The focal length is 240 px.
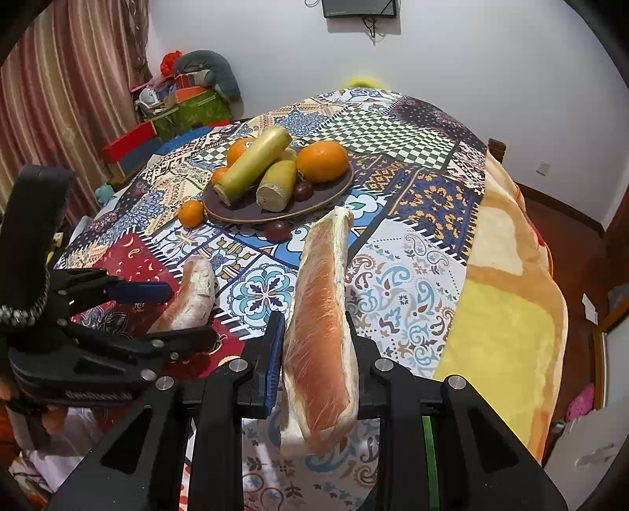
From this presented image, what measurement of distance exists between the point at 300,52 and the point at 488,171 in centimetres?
136.4

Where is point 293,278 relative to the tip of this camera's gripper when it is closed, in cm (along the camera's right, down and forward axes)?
(-1.2, -2.2, 6.2)

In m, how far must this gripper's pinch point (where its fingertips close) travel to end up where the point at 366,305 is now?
0.056

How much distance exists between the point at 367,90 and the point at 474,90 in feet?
3.095

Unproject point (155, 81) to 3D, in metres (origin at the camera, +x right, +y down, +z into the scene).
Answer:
(-1.210, -1.429, 1.243)

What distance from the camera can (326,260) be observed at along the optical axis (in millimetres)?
100

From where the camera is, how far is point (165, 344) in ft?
0.371

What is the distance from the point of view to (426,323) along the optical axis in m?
0.159

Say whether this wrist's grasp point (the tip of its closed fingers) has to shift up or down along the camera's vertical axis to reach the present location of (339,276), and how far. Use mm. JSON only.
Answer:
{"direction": "up", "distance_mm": 30}

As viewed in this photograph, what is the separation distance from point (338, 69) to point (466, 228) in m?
1.388

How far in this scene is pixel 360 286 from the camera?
7.06 inches

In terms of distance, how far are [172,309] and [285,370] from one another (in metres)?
0.120

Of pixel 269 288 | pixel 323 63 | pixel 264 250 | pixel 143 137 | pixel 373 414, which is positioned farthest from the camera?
pixel 323 63

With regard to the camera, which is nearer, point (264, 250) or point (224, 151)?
point (264, 250)

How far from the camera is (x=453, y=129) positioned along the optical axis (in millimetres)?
428

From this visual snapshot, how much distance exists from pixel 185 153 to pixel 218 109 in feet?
4.459

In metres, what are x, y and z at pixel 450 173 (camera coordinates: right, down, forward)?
(0.209, -0.127, 0.295)

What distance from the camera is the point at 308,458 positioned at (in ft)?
0.319

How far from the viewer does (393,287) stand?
17.6 centimetres

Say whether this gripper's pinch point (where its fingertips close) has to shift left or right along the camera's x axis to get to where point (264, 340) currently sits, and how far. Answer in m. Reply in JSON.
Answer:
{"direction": "left", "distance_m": 0.018}

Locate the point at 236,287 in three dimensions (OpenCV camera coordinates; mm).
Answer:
(-58, 22, 193)

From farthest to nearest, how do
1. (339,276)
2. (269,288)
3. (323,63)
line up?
(323,63), (269,288), (339,276)

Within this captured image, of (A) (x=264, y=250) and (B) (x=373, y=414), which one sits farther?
(A) (x=264, y=250)

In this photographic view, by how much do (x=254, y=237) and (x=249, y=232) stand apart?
0.038 ft

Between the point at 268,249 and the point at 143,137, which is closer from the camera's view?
the point at 268,249

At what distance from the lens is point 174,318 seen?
150mm

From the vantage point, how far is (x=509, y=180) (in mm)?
373
